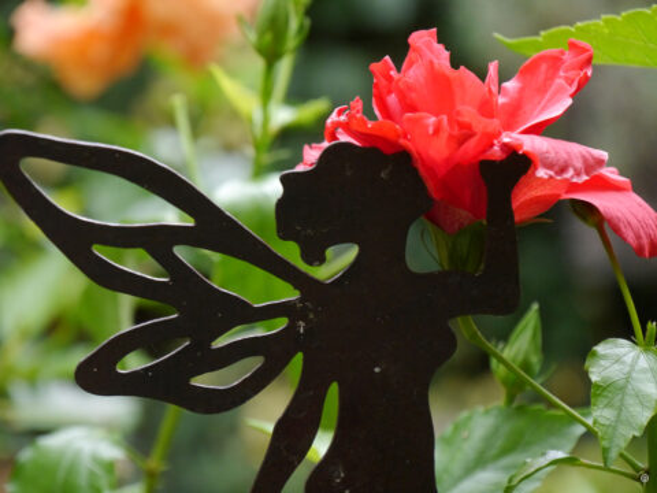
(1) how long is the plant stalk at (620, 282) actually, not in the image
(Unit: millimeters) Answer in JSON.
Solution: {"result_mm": 45}
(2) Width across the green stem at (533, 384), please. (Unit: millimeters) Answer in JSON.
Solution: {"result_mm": 3}
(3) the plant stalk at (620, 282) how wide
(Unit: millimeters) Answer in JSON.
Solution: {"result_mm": 3}
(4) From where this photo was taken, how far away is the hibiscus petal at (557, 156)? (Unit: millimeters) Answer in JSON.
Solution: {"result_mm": 421}
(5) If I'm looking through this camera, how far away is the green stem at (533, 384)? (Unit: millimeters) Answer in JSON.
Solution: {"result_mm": 451}
